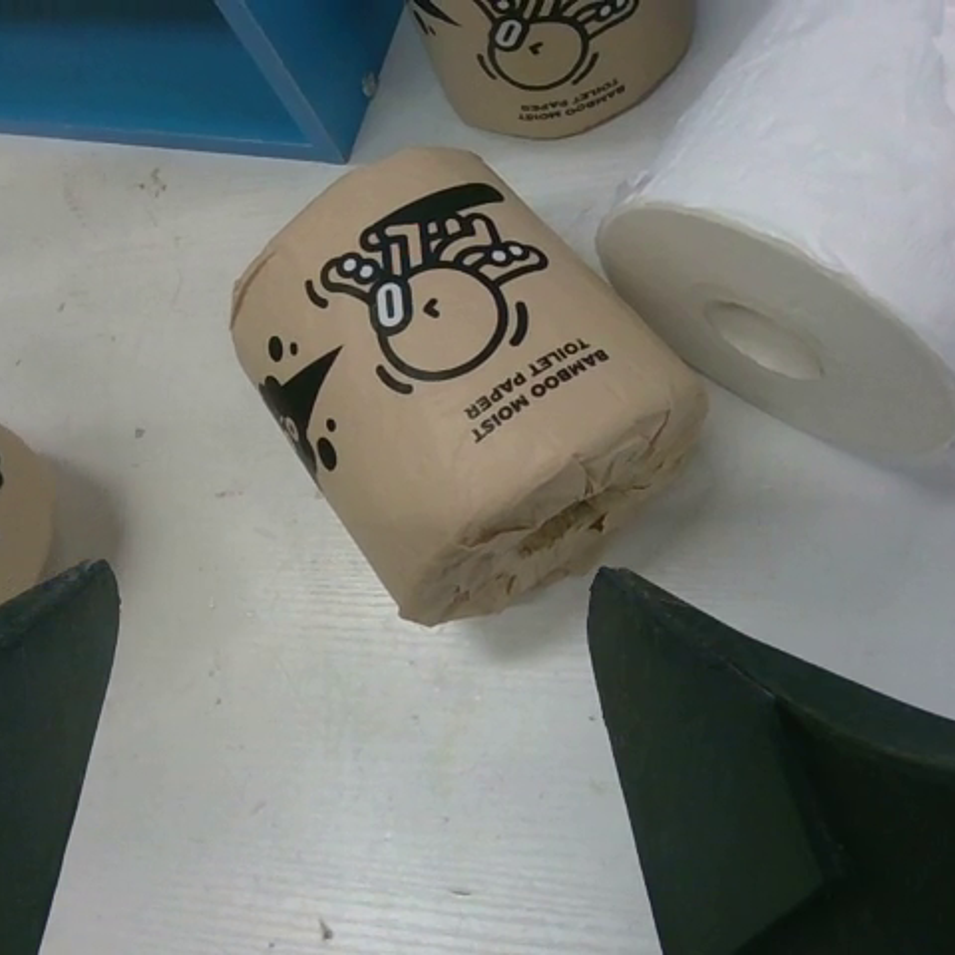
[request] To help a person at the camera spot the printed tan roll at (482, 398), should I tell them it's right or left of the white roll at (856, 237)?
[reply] left
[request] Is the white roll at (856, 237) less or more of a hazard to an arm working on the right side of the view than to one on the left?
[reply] more
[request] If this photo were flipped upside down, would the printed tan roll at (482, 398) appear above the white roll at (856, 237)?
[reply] yes
